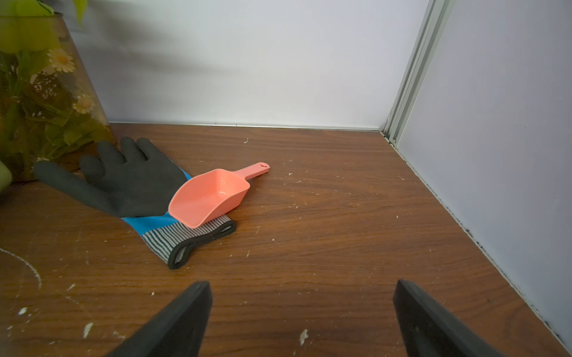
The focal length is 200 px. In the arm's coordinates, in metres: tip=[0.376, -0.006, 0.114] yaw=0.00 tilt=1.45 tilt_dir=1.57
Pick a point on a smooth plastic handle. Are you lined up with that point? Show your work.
Smooth plastic handle: at (255, 170)
Spot straight below the gripper: below the picture
Gap right in the picture ≈ -0.062 m
Gap up in the picture ≈ 0.219 m
Picture right, in the arm's axes = (cos(yaw), sin(yaw)) = (cos(0.00), sin(0.00)) = (1.000, 0.000)
Picture up, in the arm's axes = (-sin(yaw), cos(yaw)) = (0.000, 1.000)
Move = gap right * picture right + gap up * picture up = -0.062 * (1.000, 0.000) + 0.219 * (0.000, 1.000) = (-0.062, 0.219) m
New position = tip + move = (0.376, -0.006) + (-0.062, 0.219) = (0.314, 0.213) m
Length of the move = sqrt((-0.062)^2 + 0.219^2) = 0.228 m
Lined up (within 0.02 m)? 0.228 >= 0.02, so no
